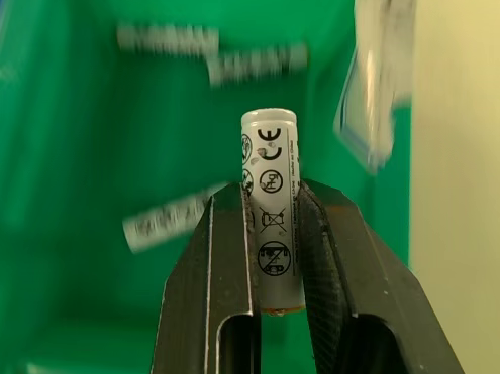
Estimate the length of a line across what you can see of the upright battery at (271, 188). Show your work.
Real size: about 4.6 cm
Endpoints: (268, 109), (276, 310)
Size in pixels = sqrt((276 - 268)^2 + (310 - 109)^2) = 201 px
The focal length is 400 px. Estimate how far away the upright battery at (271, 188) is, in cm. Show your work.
Distance = focal length * real size / size in pixels = 400 * 4.6 / 201 = 9.2 cm
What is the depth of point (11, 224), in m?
0.113
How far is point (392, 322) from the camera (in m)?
0.056
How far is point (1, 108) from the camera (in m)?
0.109
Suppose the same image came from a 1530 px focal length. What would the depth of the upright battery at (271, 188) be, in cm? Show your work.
Distance = focal length * real size / size in pixels = 1530 * 4.6 / 201 = 35.0 cm
